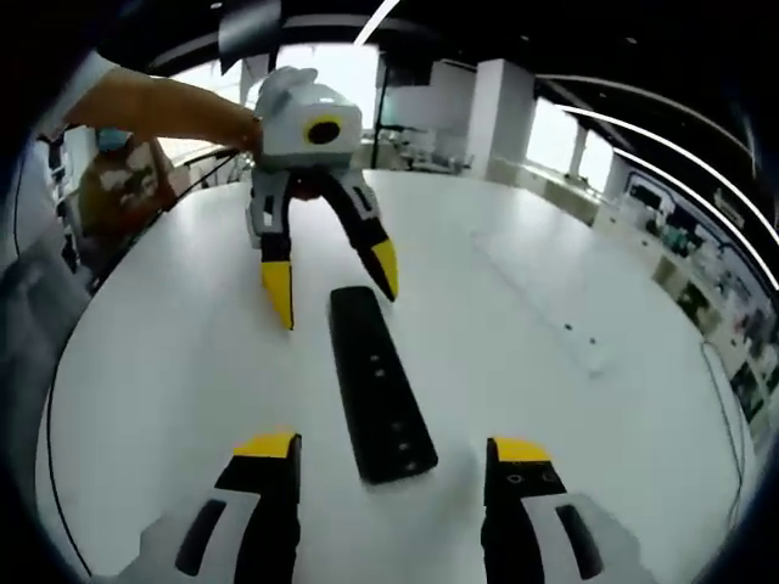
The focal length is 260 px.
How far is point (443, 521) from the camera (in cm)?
9.9
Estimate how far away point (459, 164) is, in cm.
259.4
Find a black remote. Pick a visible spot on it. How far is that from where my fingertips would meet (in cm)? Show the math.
Where the fingertips would meet: at (411, 418), depth ≈ 12.8 cm
Black remote: at (393, 447), depth ≈ 12.0 cm
Ahead = object depth - fingertip depth = 12.0 - 12.8 = -0.8 cm
Right of the fingertips ≈ -0.9 cm
Down from the fingertips ≈ 1.4 cm
Straight-line distance = sqrt(ahead^2 + right^2 + down^2) = sqrt((-0.8)^2 + (-0.9)^2 + 1.4^2) = 1.8 cm
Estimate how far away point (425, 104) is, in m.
2.401
